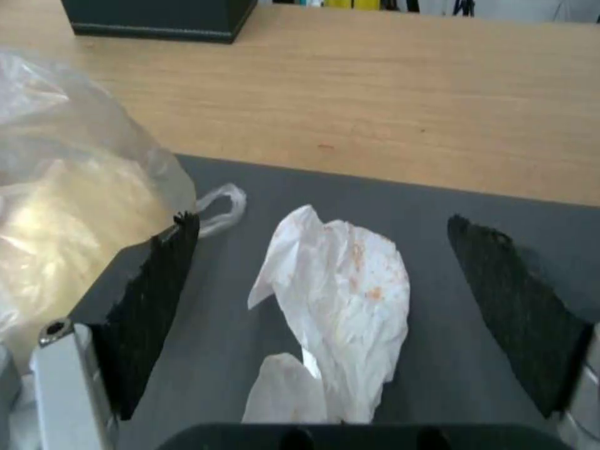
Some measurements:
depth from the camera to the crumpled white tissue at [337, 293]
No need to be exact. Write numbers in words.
Twelve centimetres.
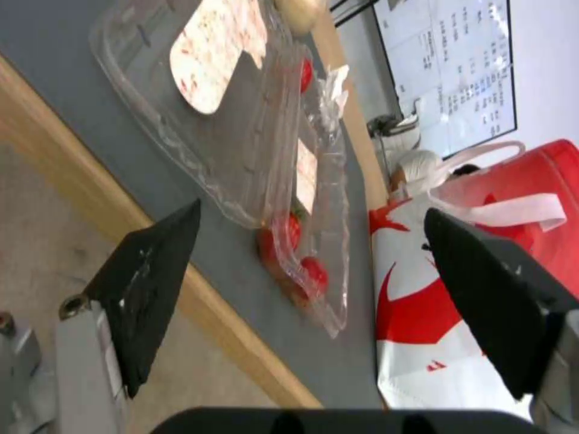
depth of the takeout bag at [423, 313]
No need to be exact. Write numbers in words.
Thirty-eight centimetres.
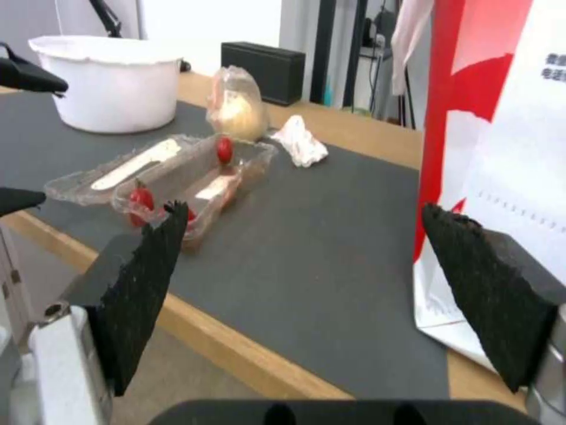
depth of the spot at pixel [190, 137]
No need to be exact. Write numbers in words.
Fifty centimetres.
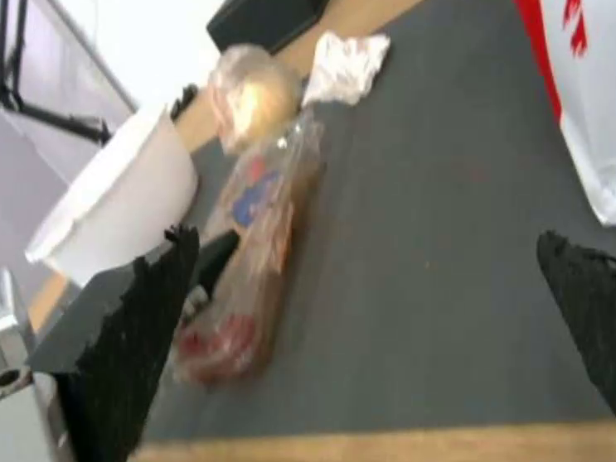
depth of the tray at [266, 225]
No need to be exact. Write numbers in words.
Thirty-two centimetres.
